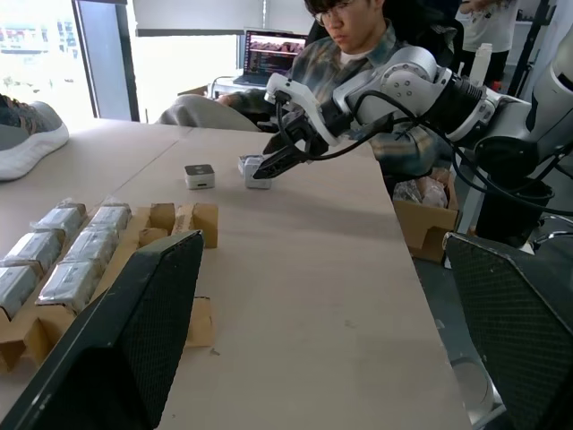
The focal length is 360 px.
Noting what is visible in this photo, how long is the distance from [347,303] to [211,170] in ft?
0.913

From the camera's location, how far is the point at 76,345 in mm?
57

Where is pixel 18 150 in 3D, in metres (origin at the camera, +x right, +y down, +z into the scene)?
(-0.366, -0.092, 0.473)

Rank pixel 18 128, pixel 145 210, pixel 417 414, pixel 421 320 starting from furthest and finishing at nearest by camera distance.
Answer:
pixel 18 128, pixel 145 210, pixel 421 320, pixel 417 414

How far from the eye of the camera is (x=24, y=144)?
487 millimetres

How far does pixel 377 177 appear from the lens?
55.8 centimetres

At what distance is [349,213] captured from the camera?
0.449 meters

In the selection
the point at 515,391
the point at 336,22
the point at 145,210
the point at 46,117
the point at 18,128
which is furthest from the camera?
the point at 336,22

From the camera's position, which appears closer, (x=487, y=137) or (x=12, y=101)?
(x=487, y=137)

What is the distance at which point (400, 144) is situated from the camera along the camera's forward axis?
0.809 metres

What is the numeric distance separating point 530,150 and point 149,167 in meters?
0.490

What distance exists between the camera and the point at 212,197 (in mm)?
466

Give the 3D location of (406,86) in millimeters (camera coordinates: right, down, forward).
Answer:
(118, -133, 354)

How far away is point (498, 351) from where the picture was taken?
0.077 metres

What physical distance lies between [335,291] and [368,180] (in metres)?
0.267

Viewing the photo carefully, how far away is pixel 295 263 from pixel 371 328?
9.9cm

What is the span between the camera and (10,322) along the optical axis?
226 mm

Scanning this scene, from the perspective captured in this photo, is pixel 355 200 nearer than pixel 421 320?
No

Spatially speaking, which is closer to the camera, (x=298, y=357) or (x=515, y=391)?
(x=515, y=391)

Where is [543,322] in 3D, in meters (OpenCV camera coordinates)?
(0.046, 0.019, 0.064)

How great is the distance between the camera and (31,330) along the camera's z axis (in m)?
0.222

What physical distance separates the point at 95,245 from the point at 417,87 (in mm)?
329

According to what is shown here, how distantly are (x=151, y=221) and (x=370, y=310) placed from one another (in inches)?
8.78
